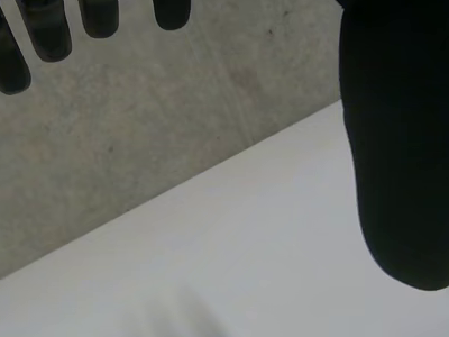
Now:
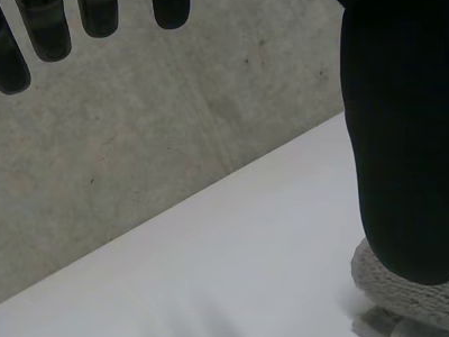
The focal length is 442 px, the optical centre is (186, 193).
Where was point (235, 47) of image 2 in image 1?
[259, 17]
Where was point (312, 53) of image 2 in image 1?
[336, 26]
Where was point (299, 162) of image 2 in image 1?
[323, 134]
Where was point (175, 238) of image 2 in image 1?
[199, 207]
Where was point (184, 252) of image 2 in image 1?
[212, 218]
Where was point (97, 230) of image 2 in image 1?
[114, 200]
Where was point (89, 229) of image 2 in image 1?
[106, 199]
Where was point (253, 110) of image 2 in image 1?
[274, 83]
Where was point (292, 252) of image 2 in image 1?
[332, 214]
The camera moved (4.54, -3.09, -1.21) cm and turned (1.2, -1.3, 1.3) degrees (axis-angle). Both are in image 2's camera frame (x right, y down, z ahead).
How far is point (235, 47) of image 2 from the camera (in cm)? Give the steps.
In image 1: (259, 17)
Lens distortion: small
Corrected for the turn = (259, 17) rotated by (-1.2, 1.3, -1.3) degrees = (265, 25)
Parallax in x = 265 - 235 = 30 px
Pixels from centre = 265 - 186 = 79 px
Depth = (focal length * move right - pixels from centre * move ahead) / parallax = (442 * 4.54 - 79 * (-1.21)) / 30 = (2006.68 - (-95.59)) / 30 = 2102.27 / 30 = 70.1 cm
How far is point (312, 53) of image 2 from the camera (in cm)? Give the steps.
In image 1: (336, 26)
Lens distortion: small
Corrected for the turn = (336, 26) rotated by (-1.2, 1.3, -1.3) degrees = (342, 32)
Parallax in x = 342 - 312 = 30 px
Pixels from centre = 342 - 186 = 156 px
Depth = (focal length * move right - pixels from centre * move ahead) / parallax = (442 * 4.54 - 156 * (-1.21)) / 30 = (2006.68 - (-188.76)) / 30 = 2195.44 / 30 = 73.2 cm
